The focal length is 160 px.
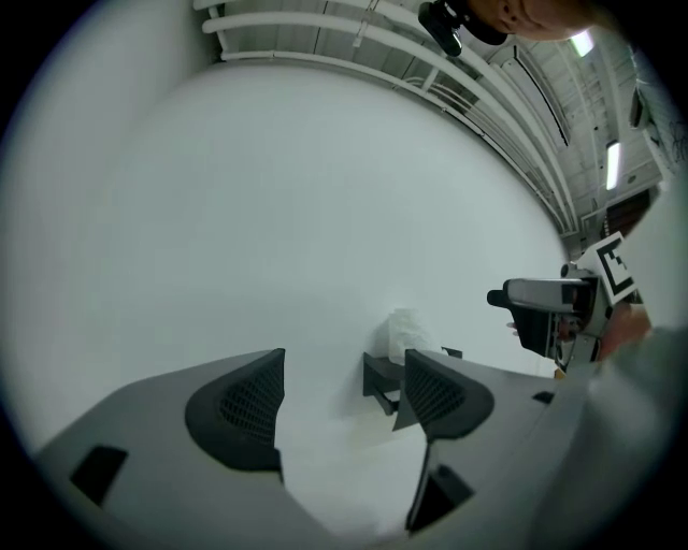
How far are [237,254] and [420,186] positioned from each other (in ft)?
1.77

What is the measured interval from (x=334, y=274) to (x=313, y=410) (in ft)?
0.88

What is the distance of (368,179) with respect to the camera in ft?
1.31

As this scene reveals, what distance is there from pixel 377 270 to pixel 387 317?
0.10 metres

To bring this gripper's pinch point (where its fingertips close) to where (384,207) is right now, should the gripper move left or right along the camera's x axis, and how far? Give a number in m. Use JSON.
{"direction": "right", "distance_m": 0.091}

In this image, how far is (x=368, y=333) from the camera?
30.8 cm

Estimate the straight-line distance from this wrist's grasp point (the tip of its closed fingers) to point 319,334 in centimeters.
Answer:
19.2

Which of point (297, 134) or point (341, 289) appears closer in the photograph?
point (341, 289)

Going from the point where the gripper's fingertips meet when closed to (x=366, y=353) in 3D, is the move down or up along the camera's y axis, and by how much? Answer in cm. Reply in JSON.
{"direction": "down", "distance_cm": 10.1}

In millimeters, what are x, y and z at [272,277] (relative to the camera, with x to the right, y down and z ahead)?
(-134, 8, 284)

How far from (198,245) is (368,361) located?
0.40 m

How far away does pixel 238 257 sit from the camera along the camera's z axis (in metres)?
0.27

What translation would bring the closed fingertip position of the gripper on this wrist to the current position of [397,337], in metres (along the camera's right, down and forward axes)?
(0.084, 0.062, 0.161)

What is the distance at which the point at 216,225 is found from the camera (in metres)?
0.27

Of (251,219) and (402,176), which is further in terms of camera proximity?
(402,176)

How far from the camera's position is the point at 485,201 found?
58.4 cm

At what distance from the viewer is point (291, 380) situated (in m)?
0.25

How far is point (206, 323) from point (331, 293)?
238mm

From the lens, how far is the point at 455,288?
0.40 meters

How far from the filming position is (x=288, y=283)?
0.29 meters

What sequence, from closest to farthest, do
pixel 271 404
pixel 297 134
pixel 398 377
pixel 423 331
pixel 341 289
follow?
pixel 271 404 → pixel 398 377 → pixel 423 331 → pixel 341 289 → pixel 297 134

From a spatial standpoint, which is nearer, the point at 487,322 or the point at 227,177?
the point at 227,177

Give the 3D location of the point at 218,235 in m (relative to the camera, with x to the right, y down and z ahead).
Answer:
(-0.249, -0.074, 0.268)

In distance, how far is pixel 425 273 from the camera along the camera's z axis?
0.38 meters

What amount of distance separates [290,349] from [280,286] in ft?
0.38

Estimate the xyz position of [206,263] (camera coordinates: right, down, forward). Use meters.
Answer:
(-0.260, -0.018, 0.251)

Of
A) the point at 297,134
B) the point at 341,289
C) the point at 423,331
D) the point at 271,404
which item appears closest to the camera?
the point at 271,404
